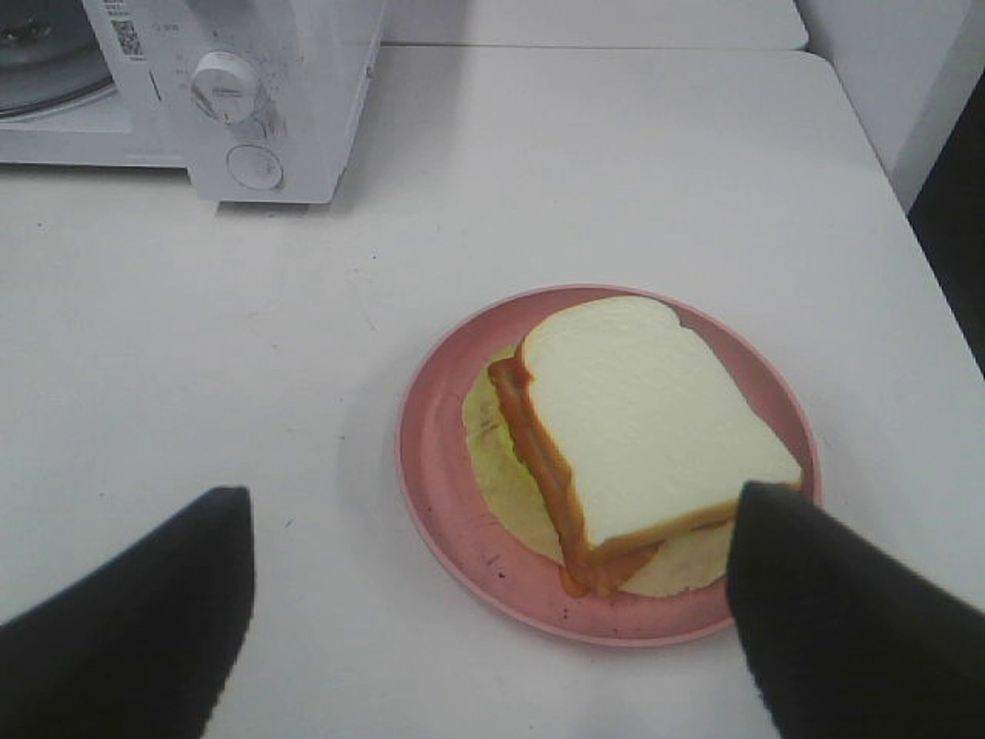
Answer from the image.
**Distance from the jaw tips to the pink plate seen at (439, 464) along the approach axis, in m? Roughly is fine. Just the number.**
0.25

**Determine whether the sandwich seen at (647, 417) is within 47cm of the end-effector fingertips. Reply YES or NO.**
YES

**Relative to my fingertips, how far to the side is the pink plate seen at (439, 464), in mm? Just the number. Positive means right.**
-23

